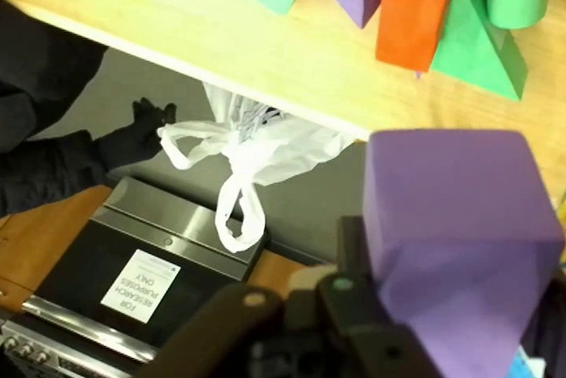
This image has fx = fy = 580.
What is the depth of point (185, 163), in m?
0.738
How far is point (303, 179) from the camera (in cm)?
243.0
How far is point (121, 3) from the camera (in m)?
0.559
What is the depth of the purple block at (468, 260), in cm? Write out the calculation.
Real size: about 4.0 cm
Opposite edges: (371, 260), (558, 260)
Apparent size = 558 - 371 = 187 px
Distance = focal length * real size / apparent size = 580 * 4.0 / 187 = 12.4 cm
